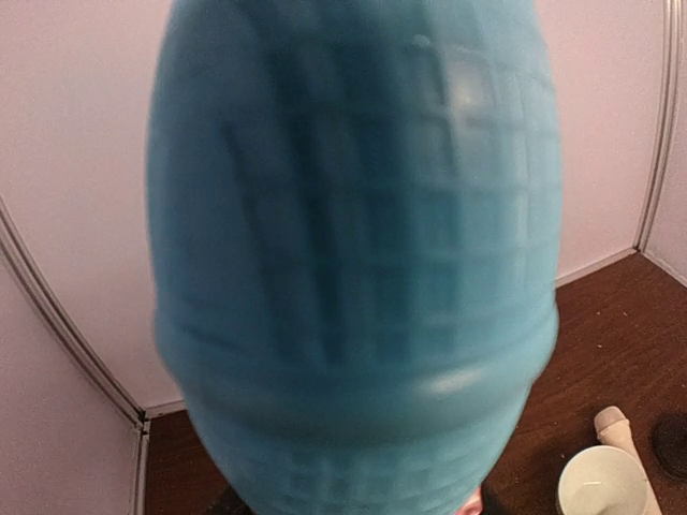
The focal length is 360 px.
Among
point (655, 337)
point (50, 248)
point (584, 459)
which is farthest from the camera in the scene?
point (655, 337)

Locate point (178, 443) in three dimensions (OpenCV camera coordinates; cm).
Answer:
(-28.0, 28.3, 49.1)

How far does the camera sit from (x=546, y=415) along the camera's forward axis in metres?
0.437

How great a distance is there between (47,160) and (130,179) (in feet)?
0.406

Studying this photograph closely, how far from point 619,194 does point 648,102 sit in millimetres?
217

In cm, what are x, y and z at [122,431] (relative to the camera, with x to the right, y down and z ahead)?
(-40.1, 28.6, 50.0)

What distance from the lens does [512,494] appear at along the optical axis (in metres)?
0.359

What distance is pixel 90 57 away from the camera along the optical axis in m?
0.293

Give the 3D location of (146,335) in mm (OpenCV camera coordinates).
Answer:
(-317, 103, 488)

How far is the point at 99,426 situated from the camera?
44.4cm

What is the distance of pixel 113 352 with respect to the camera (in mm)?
487

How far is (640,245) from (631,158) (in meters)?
0.253

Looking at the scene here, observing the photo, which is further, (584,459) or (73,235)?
(73,235)

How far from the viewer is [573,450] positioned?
383 mm

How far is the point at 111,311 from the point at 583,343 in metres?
0.761

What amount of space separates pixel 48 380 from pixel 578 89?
0.935 metres

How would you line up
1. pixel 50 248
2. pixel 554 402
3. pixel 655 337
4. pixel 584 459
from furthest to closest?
1. pixel 655 337
2. pixel 554 402
3. pixel 50 248
4. pixel 584 459

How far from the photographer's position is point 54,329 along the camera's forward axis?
0.410m

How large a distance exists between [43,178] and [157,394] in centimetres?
40.3

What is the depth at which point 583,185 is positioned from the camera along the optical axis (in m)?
0.574

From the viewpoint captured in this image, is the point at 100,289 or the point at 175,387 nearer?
the point at 100,289

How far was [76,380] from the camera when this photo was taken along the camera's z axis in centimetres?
43.4

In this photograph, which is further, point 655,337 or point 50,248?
point 655,337
